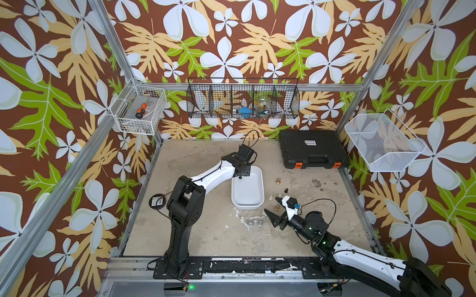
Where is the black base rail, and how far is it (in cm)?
(311, 267), 75.7 cm
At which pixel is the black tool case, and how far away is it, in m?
(306, 149), 1.107 m
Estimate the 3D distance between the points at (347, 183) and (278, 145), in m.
0.46
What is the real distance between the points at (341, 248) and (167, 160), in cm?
98.2
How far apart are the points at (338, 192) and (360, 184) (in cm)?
13.9
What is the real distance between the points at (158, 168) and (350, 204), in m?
1.09
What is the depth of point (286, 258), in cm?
78.7
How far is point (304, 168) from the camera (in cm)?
107.8
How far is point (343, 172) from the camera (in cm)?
112.4
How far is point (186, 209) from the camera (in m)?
0.52
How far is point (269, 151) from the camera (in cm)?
118.3
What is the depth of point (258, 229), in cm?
86.5
